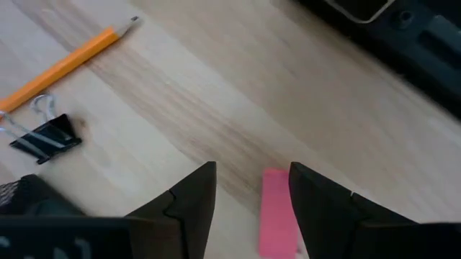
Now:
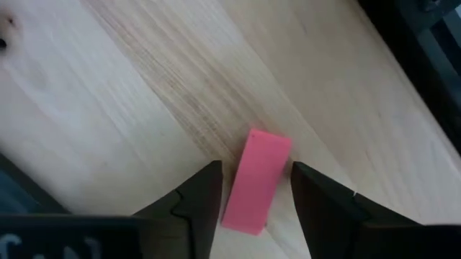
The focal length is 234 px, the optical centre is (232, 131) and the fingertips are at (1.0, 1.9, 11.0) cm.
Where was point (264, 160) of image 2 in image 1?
[282, 194]
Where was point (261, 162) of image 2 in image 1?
[279, 196]
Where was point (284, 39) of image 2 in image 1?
[278, 87]
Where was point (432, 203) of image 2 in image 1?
out of view
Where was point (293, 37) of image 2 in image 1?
[286, 83]
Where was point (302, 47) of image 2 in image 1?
[295, 90]
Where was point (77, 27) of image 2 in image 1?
[121, 116]
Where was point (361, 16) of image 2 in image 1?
[348, 51]
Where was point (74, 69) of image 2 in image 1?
[125, 147]
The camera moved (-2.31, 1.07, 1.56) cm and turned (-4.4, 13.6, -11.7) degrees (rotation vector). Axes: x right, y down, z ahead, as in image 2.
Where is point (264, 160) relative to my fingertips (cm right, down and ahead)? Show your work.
Same point in image 1: (282, 194)
Lens distortion: small
Without the rotation = (282, 194) rotated by (4.4, -13.6, 11.7) degrees = (214, 177)
Parallax in x = 214 - 264 = -50 px
Pixels from centre = 214 - 232 = -18 px
Depth = (focal length × move right - pixels from centre × move ahead) / parallax = (234 × (-2.31) - (-18) × 1.56) / (-50) = (-540.54 - (-28.08)) / (-50) = -512.46 / (-50) = 10.2 cm
Right of the camera = (x - centre x) × depth / focal length = (264 - 232) × 10.2 / 234 = 1.4 cm
Down from the camera = (y - centre y) × depth / focal length = (160 - 131) × 10.2 / 234 = 1.3 cm
From the fingertips = (right, down, depth) - fingertips = (1.4, 1.3, 10.2) - (1.0, 1.9, 11.0) = (0.4, -0.6, -0.8) cm
Would closing now pinch that exact spot? yes
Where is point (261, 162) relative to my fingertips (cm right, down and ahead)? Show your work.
Same point in image 1: (279, 196)
Lens distortion: small
Without the rotation = (279, 196) rotated by (4.4, -13.6, 11.7) degrees = (211, 179)
Parallax in x = 211 - 261 = -50 px
Pixels from centre = 211 - 232 = -21 px
Depth = (focal length × move right - pixels from centre × move ahead) / parallax = (234 × (-2.31) - (-21) × 1.56) / (-50) = (-540.54 - (-32.76)) / (-50) = -507.78 / (-50) = 10.2 cm
Right of the camera = (x - centre x) × depth / focal length = (261 - 232) × 10.2 / 234 = 1.3 cm
Down from the camera = (y - centre y) × depth / focal length = (162 - 131) × 10.2 / 234 = 1.4 cm
From the fingertips = (right, down, depth) - fingertips = (1.3, 1.4, 10.2) - (1.0, 1.9, 11.0) = (0.3, -0.5, -0.8) cm
Would closing now pinch that exact spot? yes
